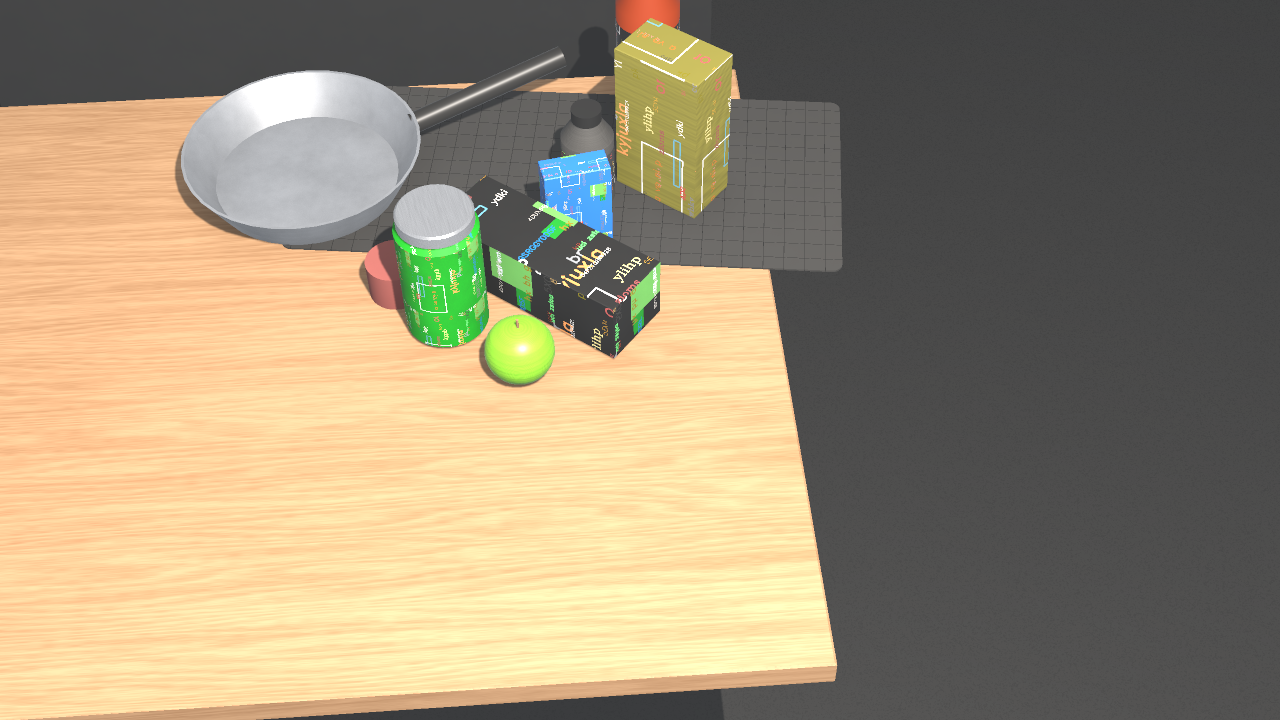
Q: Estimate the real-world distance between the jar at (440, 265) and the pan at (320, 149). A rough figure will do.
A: 34 cm.
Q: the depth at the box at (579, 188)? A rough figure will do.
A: 163 cm.
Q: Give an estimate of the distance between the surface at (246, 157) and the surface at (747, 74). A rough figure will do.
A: 152 cm.
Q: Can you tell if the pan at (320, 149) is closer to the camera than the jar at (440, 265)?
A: No.
